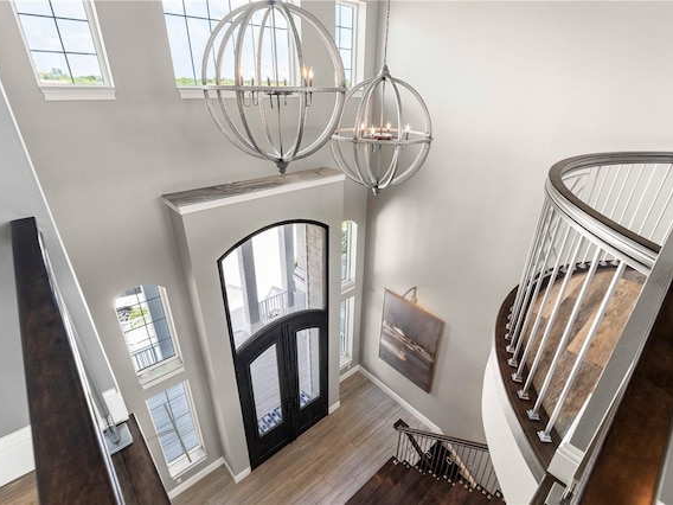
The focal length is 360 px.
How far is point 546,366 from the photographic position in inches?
85.7

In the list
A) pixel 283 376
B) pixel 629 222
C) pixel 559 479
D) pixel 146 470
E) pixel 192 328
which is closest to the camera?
pixel 559 479

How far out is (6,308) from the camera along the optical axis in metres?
1.82

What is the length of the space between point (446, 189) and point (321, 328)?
107 inches

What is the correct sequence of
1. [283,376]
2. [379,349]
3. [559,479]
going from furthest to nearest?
[379,349] > [283,376] > [559,479]

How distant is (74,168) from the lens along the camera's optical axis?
317 centimetres

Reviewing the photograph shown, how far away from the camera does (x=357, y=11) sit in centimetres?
473

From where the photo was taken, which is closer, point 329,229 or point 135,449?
point 135,449

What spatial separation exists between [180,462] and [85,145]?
168 inches

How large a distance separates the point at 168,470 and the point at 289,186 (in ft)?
13.5

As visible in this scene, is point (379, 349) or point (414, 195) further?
point (379, 349)

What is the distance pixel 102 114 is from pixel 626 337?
3.87 meters

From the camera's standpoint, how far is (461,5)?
3928 millimetres

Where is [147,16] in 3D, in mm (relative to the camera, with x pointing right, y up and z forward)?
(-1616, 2026, 3148)

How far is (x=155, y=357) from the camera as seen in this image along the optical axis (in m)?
4.47

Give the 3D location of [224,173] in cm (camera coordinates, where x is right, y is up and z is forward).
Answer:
(-125, 88, 410)

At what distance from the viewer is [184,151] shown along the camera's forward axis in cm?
374

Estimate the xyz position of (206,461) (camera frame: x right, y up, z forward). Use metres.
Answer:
(-1.84, -2.96, 5.20)

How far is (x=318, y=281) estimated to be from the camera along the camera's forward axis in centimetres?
529

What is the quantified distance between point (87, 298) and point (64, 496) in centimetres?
369

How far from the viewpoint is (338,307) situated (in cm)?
559

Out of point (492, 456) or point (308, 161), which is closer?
point (492, 456)

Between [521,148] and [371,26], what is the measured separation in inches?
102
